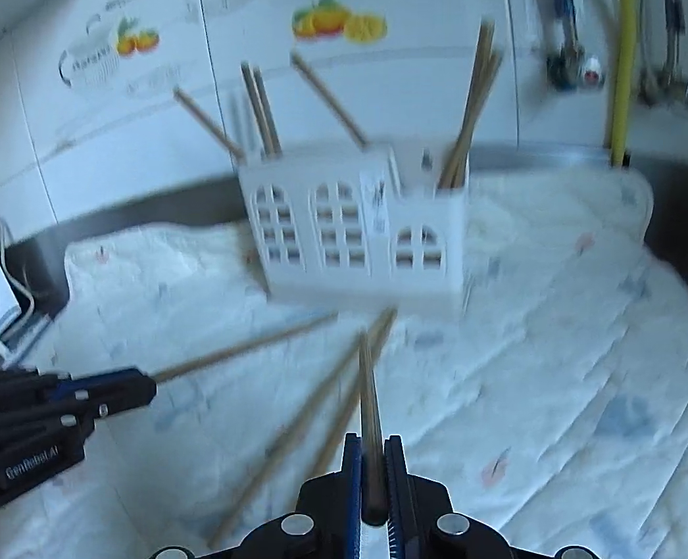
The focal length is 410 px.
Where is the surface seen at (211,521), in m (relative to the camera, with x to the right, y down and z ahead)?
(-0.078, 0.133, 0.189)

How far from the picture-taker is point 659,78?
30.8cm

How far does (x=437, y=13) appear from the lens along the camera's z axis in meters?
0.354

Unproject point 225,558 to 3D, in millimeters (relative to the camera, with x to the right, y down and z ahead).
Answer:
(-25, 55, 65)

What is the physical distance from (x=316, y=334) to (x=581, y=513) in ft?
0.794

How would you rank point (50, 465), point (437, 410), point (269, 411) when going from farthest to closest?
point (269, 411), point (437, 410), point (50, 465)

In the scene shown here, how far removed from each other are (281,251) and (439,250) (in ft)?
0.461

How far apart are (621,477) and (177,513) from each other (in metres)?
0.259

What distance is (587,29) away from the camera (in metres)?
0.326

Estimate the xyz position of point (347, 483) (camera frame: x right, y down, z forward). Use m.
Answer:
(0.000, 0.050, 0.091)

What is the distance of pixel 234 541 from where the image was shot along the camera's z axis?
0.176 m

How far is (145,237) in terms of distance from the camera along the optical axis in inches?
18.88

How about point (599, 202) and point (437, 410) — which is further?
point (599, 202)

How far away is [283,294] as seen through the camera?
387 millimetres

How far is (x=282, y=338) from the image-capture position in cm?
33.7

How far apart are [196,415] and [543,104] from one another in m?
0.456

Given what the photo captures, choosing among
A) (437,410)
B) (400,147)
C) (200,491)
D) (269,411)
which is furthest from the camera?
(400,147)

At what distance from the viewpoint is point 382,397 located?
25.8cm

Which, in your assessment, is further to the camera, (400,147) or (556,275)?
(556,275)

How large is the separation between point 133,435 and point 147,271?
0.940 ft

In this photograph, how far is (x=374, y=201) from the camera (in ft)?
0.992

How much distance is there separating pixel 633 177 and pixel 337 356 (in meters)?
0.381

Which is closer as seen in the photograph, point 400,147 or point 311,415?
point 311,415
